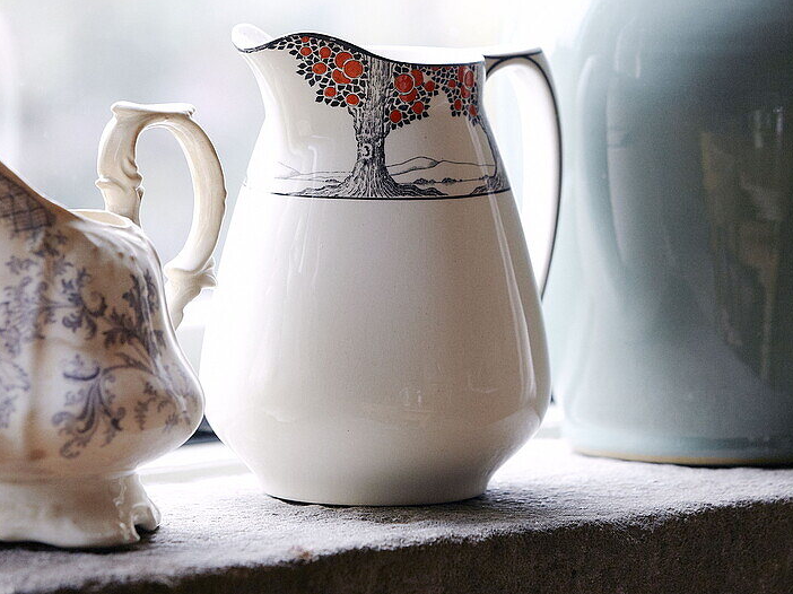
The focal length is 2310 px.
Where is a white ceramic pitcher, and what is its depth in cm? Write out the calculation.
Location: (381, 274)
Endpoints: (369, 503), (392, 47)
Apparent size = sqrt((392 - 369)^2 + (503 - 47)^2) = 457 px
Physical size ≈ 15.6 cm
Depth = focal length * physical size / apparent size = 2310 * 15.6 / 457 = 78.9 cm
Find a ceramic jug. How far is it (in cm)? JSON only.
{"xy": [754, 148], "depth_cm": 85.5}
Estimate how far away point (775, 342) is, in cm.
86.7
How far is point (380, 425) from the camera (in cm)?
78.4
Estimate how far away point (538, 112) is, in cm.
85.8
